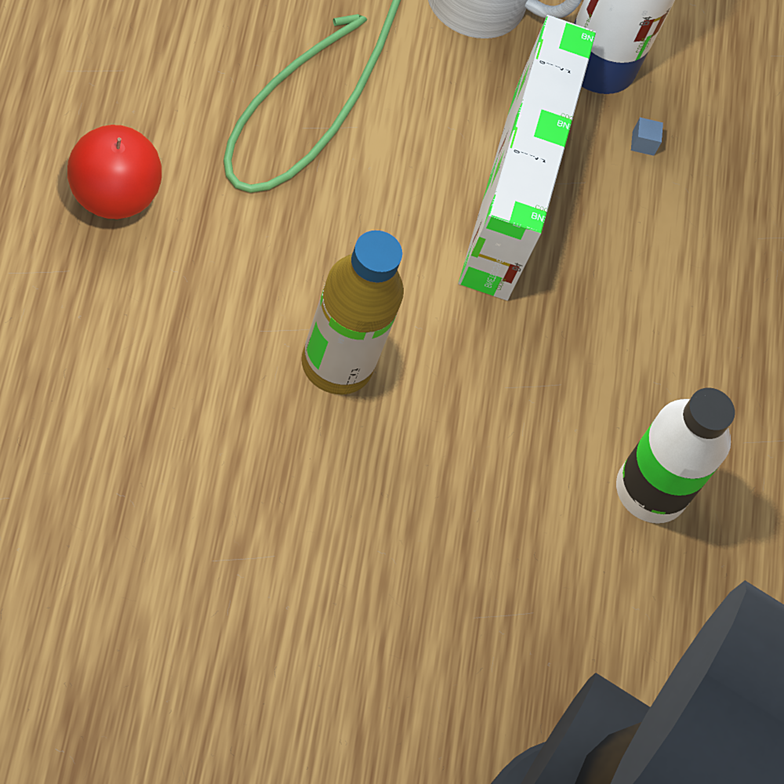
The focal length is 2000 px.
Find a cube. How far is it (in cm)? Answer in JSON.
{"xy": [647, 136], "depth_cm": 148.3}
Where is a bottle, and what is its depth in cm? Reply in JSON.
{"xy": [354, 315], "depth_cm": 126.2}
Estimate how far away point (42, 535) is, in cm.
126.4
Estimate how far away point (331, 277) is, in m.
1.268
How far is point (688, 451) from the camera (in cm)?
127.4
